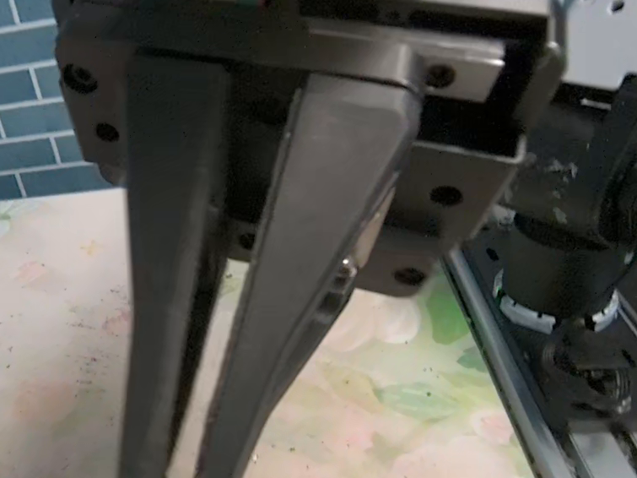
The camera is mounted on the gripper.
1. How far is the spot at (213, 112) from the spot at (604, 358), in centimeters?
35.2 cm
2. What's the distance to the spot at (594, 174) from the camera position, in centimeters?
32.8 cm
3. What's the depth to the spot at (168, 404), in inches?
3.6 in
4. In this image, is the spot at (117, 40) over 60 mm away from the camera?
Yes
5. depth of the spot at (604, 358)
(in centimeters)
39.0 cm
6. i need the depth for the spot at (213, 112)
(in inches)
3.9 in
